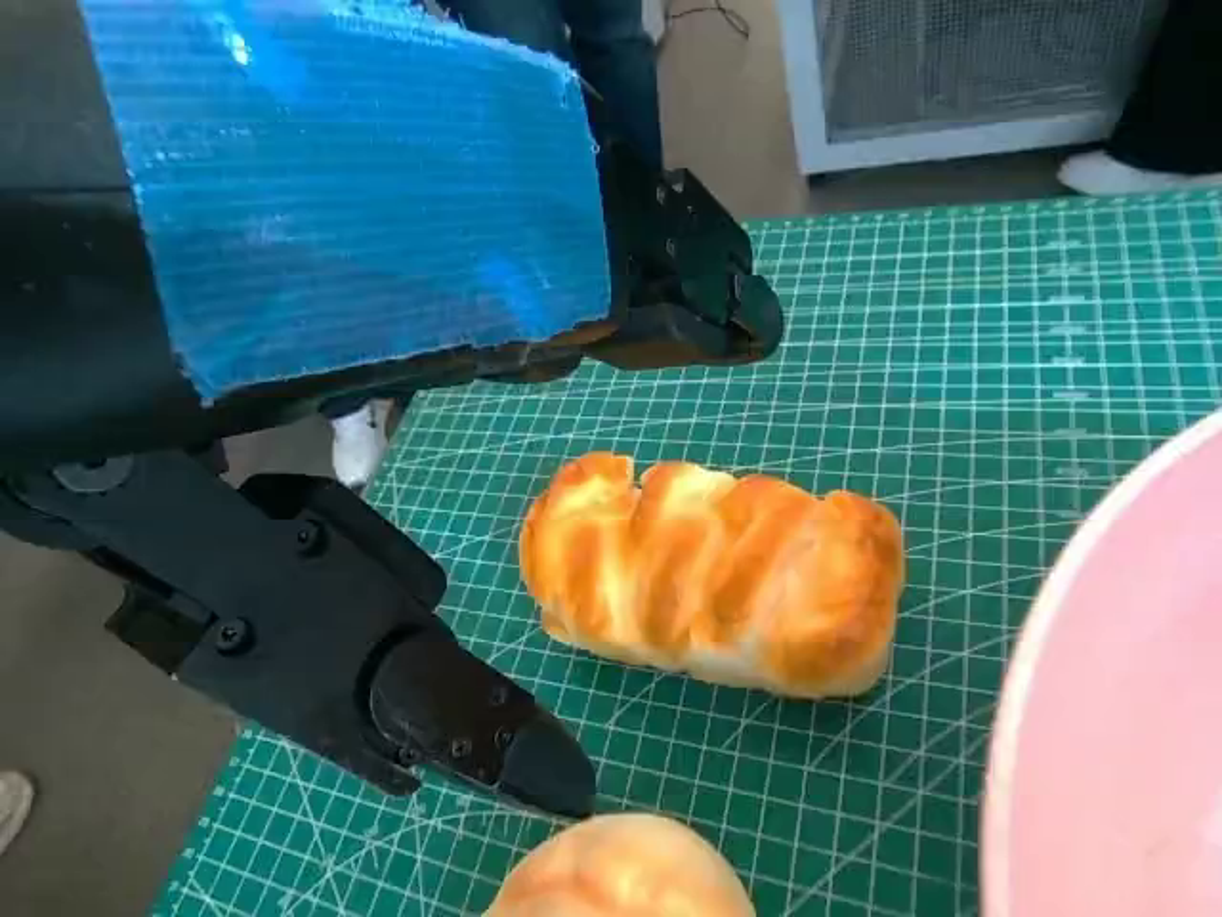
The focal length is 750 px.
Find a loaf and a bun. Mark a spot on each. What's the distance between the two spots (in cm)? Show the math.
Loaf: at (716, 575), depth ≈ 19.7 cm
Bun: at (621, 881), depth ≈ 16.3 cm
Difference across the image ≈ 6.7 cm
Depth difference = 19.7 - 16.3 = 3.4 cm
Straight-line distance = √(difference across the image² + depth difference²) = √(6.7² + 3.4²) = 7.5 cm
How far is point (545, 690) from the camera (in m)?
0.240
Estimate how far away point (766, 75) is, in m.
1.648
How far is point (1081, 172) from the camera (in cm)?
113.8
